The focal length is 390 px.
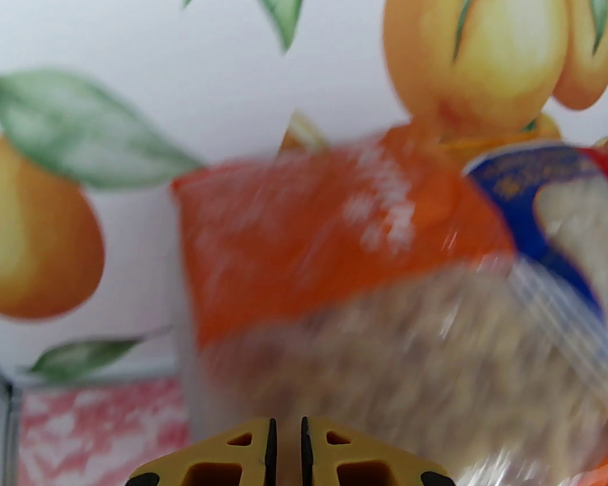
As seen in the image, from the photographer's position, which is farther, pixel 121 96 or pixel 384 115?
pixel 384 115

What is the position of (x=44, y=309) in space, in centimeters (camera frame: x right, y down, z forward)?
(-35.4, 9.2, 43.4)

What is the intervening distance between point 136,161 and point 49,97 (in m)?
0.117

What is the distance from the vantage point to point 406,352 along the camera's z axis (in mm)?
134

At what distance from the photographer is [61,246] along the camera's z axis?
0.390 m

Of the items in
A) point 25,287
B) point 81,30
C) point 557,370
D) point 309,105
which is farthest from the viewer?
point 25,287

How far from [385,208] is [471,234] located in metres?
0.044

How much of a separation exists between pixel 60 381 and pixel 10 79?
0.477m

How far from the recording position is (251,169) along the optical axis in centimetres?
20.2

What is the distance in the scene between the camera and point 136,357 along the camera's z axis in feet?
1.751

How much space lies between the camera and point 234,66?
331 mm

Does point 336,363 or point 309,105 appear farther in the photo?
point 309,105

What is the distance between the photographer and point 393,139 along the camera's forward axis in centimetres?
20.6

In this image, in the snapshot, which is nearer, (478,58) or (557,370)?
(557,370)

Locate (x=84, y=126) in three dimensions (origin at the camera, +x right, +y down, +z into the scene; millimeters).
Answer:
(-211, -113, 319)

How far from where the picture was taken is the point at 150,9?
10.72 inches

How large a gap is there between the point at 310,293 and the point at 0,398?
2.226ft

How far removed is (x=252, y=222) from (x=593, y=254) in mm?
189

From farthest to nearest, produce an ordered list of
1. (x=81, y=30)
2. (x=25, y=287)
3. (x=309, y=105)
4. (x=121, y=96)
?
1. (x=25, y=287)
2. (x=309, y=105)
3. (x=121, y=96)
4. (x=81, y=30)

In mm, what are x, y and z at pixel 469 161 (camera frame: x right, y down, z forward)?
(112, -55, 242)

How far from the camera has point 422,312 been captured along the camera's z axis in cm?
14.2

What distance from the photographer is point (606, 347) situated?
128mm

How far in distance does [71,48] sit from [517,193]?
37.4 centimetres
